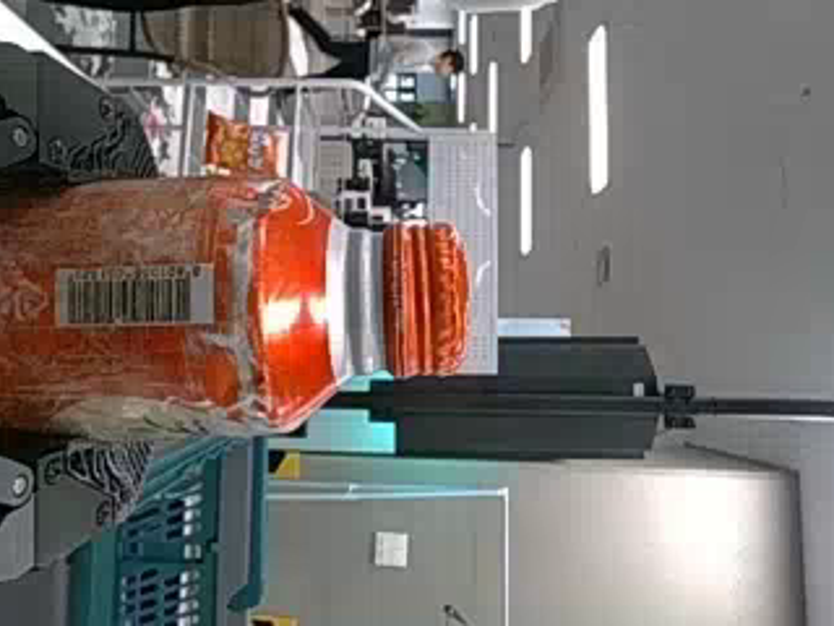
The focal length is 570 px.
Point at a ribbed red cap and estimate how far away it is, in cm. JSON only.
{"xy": [428, 301], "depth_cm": 13.7}
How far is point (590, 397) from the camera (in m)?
1.474
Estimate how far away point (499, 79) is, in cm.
724.6
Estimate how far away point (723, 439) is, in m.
2.601
